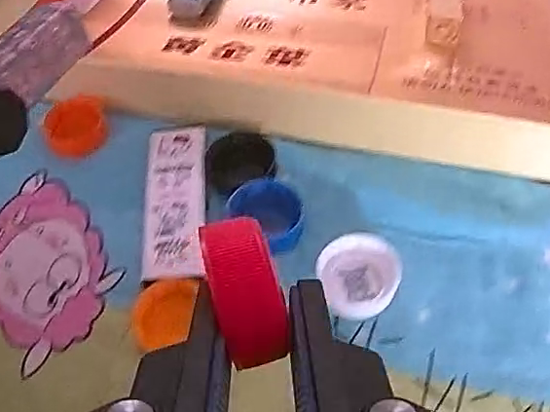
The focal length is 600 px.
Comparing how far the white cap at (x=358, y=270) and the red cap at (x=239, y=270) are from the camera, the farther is the white cap.
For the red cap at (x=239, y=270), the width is 12 mm.
